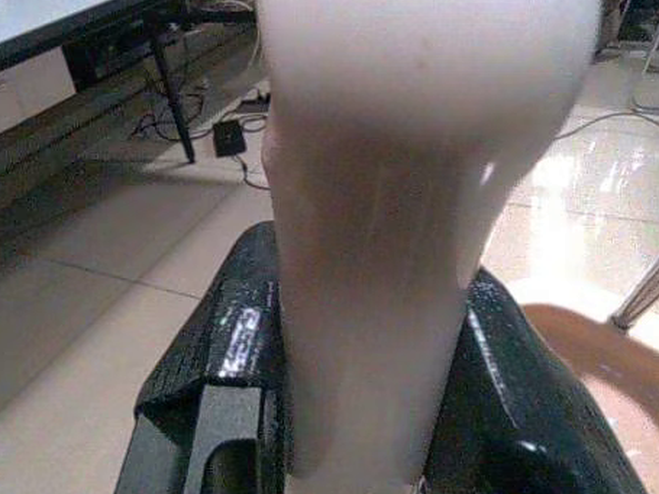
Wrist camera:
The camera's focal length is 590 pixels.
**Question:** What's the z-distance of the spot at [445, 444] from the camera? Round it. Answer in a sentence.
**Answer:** It's about 3 inches away.

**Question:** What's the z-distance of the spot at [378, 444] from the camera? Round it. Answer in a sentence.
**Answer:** It's about 3 inches away.

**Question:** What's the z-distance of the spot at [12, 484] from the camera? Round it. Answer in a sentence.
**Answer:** It's about 33 inches away.

